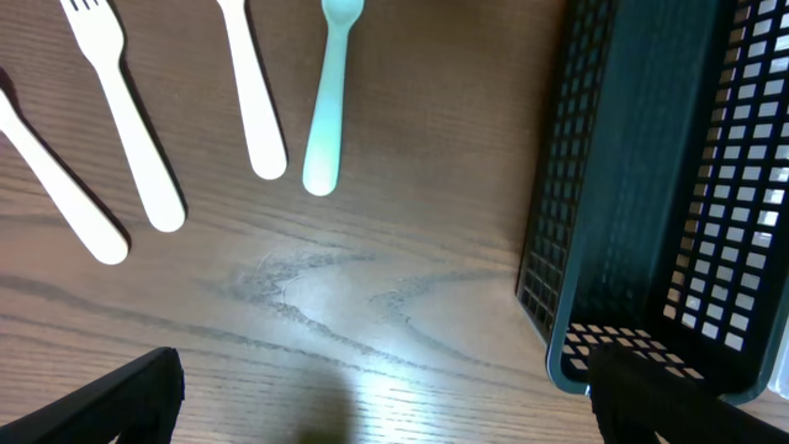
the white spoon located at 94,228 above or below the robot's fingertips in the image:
Above
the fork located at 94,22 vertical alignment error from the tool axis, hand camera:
Up by 7.5 cm
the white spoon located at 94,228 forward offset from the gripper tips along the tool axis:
15.6 cm
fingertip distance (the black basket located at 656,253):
27.2 cm
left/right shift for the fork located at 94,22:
Left by 18.0 cm
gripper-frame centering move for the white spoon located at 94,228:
Left by 19.5 cm, down by 4.4 cm
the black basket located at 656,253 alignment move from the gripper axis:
Right by 18.9 cm, down by 7.6 cm
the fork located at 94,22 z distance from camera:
23.5 cm
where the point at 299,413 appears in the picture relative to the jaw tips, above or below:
Below
